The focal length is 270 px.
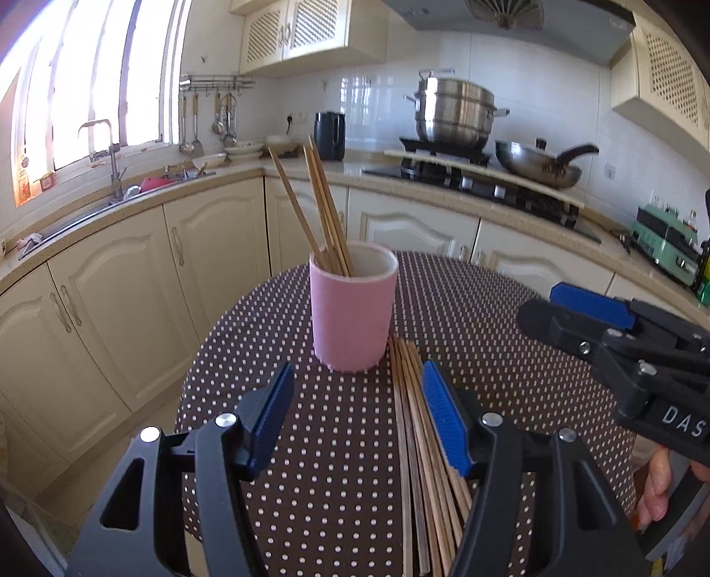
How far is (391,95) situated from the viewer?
3.410ft

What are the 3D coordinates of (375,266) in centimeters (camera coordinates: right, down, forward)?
(1.9, -3.0, 26.9)

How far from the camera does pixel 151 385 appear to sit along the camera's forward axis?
0.763 meters

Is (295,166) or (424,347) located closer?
(424,347)

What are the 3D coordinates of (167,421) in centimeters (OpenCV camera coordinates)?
(-72.6, 47.9, 77.5)

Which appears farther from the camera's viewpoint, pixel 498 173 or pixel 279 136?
pixel 279 136

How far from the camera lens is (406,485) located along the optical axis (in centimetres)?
16.7

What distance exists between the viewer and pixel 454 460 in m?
0.069

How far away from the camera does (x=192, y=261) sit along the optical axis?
0.806 meters

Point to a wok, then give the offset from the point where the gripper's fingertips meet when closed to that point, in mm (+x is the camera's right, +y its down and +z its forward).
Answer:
[539,166], offset (510, -397, 439)

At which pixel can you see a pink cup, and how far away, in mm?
(353,310), 229 mm

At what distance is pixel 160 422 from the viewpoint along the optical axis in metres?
0.765

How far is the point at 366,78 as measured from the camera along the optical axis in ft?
3.404

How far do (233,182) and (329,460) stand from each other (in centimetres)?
92.7

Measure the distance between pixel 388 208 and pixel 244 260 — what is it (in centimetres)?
61.1

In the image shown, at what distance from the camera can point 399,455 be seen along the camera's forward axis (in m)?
0.191

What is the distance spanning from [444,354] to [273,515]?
239mm

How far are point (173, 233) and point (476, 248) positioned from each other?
89.1cm

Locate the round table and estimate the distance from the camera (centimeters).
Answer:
[488,355], 29.4 centimeters

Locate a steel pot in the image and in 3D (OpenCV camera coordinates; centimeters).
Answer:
(455,111), at (30.5, -57.3, 66.0)

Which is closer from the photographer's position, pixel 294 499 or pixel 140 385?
pixel 294 499
